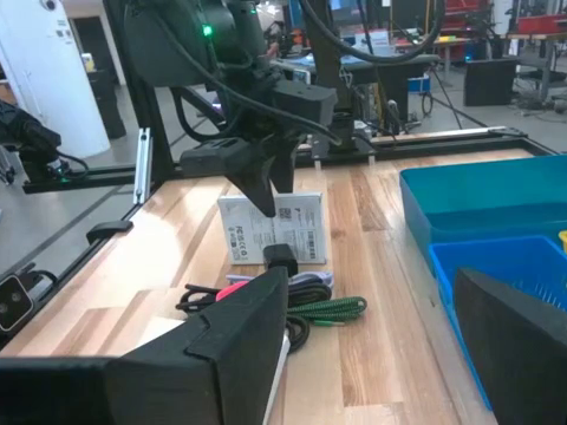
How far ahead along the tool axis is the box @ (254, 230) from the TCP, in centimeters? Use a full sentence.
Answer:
The fingertips would come level with the box @ (254, 230) after a forward move of 31.5 cm.
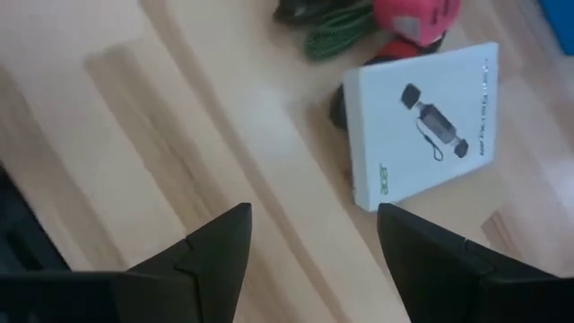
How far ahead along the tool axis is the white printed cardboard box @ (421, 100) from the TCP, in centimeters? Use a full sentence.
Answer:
The fingertips would come level with the white printed cardboard box @ (421, 100) after a forward move of 7.9 cm.
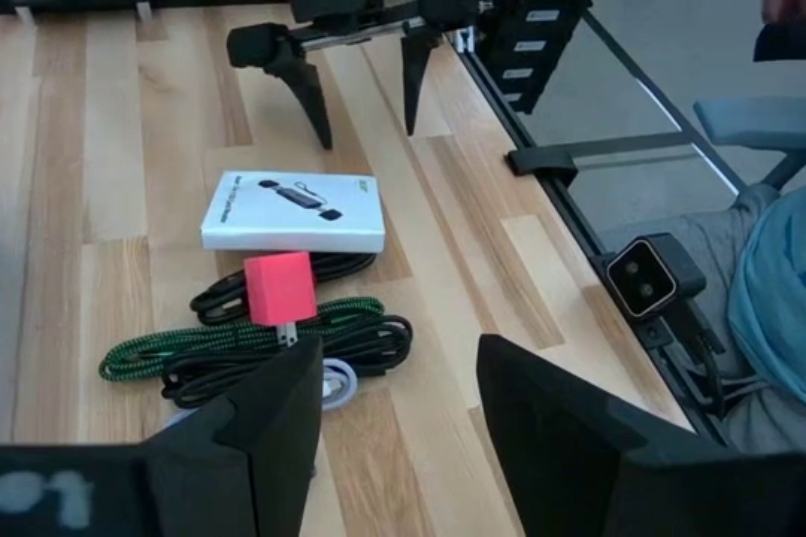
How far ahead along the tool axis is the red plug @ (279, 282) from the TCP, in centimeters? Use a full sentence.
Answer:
The fingertips would come level with the red plug @ (279, 282) after a forward move of 15.8 cm.
